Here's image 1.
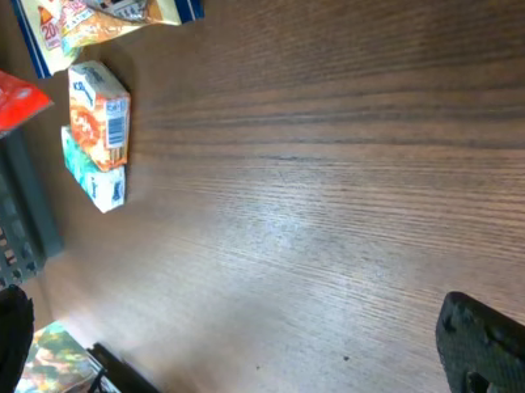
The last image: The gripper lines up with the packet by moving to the left.
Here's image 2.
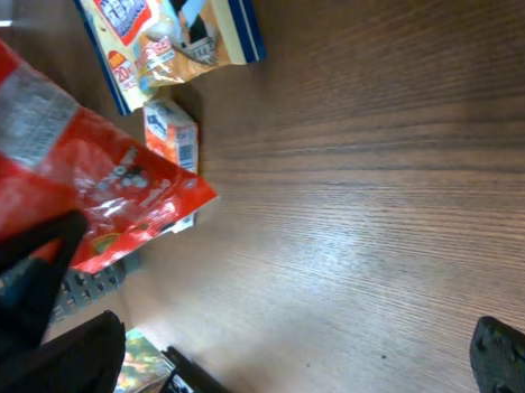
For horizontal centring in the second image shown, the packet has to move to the right.
